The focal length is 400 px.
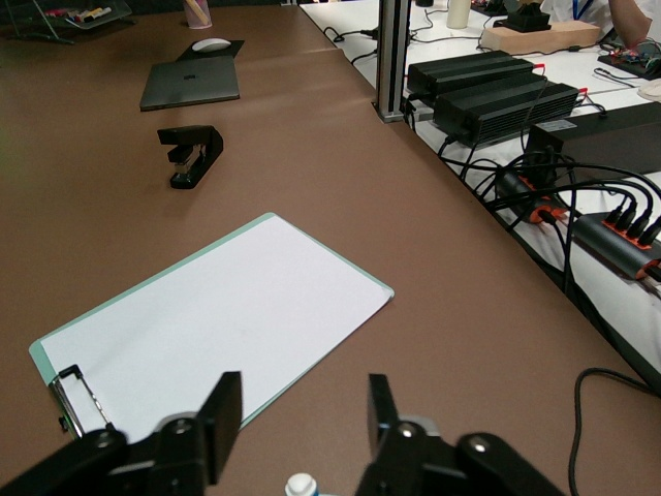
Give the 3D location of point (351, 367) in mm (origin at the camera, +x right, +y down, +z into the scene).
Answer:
(17, 108, 367)

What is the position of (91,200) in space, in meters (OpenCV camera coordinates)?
(-0.360, -0.073, 0.592)

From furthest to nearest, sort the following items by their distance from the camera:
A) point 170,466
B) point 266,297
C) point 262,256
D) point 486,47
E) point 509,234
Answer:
point 486,47 → point 509,234 → point 262,256 → point 266,297 → point 170,466

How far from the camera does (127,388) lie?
1.169ft

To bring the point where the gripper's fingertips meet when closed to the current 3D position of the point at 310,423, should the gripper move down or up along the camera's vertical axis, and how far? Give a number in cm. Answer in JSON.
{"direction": "down", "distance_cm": 8.3}

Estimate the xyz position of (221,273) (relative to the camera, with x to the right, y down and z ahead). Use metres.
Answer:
(-0.130, 0.027, 0.465)

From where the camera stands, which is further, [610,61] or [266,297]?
[610,61]

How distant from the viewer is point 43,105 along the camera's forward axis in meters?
0.888

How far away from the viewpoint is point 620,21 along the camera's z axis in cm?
106.7

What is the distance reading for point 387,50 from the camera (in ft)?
2.314

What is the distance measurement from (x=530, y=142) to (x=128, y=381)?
603 mm

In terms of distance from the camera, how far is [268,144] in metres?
0.711

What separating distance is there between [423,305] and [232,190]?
338 mm

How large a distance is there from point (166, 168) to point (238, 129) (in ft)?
0.557

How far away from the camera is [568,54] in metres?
1.059

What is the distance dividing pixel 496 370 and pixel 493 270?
13.4 centimetres

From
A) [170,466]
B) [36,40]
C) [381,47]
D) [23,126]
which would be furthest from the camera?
[36,40]

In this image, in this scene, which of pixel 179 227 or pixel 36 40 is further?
pixel 36 40

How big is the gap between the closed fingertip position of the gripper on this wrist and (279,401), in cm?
19.8

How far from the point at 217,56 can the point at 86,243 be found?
820mm

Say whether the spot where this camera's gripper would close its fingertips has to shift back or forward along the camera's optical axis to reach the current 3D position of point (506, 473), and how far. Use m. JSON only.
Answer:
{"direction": "back", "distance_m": 0.068}

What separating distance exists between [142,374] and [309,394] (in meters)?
0.157

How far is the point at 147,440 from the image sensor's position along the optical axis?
0.117 m

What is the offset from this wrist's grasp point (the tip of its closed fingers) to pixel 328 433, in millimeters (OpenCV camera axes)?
(8, 89, 159)

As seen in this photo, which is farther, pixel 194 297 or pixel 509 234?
pixel 509 234

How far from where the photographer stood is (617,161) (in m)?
0.579

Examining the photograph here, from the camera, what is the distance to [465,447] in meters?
0.105
